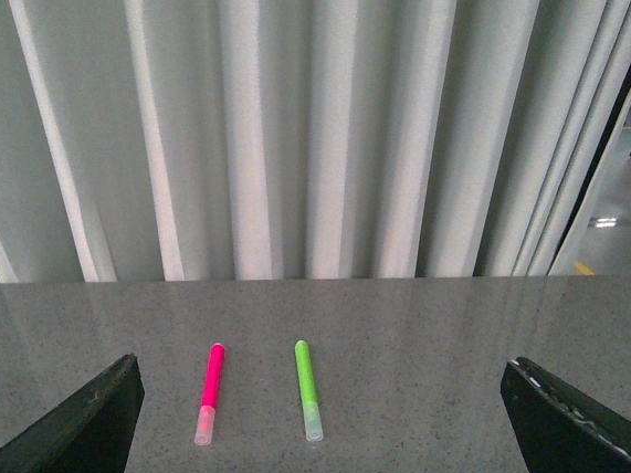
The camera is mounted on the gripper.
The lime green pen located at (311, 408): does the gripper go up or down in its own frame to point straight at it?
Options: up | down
down
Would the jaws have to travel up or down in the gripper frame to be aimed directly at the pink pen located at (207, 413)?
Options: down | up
down
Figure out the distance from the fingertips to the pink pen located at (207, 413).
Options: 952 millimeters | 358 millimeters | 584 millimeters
358 millimeters
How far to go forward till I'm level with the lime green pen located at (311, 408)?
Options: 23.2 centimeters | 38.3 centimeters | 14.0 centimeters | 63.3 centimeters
23.2 centimeters
